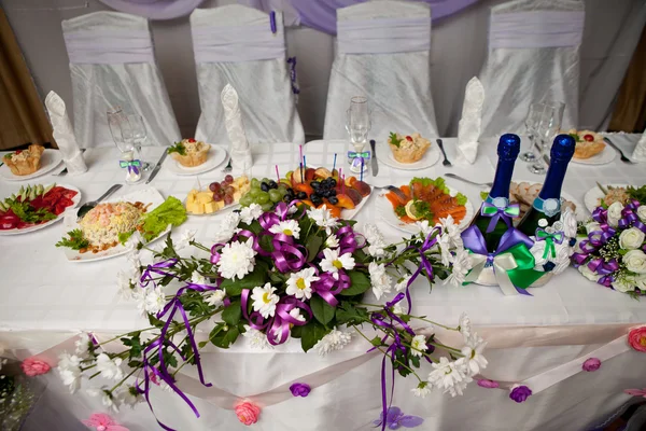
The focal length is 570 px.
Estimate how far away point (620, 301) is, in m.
1.122
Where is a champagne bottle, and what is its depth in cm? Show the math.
Pixel: (499, 193)
Endpoints: (487, 249), (511, 134)
Size in the image = sqrt((511 - 487)^2 + (249 - 134)^2) = 117 px
Physical size: about 23.2 cm
Depth = focal length * physical size / size in the image = 570 * 23.2 / 117 = 113.0 cm
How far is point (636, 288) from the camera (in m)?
1.126
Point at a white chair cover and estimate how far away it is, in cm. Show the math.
Pixel: (246, 71)
Endpoints: (219, 8), (268, 142)
Size in the image = sqrt((268 - 219)^2 + (142 - 8)^2) = 143 px
Physical size: about 52.5 cm
Depth = focal length * physical size / size in the image = 570 * 52.5 / 143 = 209.3 cm
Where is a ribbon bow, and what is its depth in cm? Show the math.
Pixel: (503, 260)
Endpoints: (462, 237), (537, 279)
Size in the image = sqrt((537 - 462)^2 + (279 - 237)^2) = 86 px
Physical size: about 16.9 cm
Depth = focal length * physical size / size in the image = 570 * 16.9 / 86 = 112.0 cm
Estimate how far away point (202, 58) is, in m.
2.070
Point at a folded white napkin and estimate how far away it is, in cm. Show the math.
Pixel: (236, 129)
Endpoints: (226, 84), (244, 170)
Size in the image = sqrt((244 - 226)^2 + (170 - 84)^2) = 88 px
Physical size: about 23.5 cm
Depth = focal length * physical size / size in the image = 570 * 23.5 / 88 = 152.2 cm
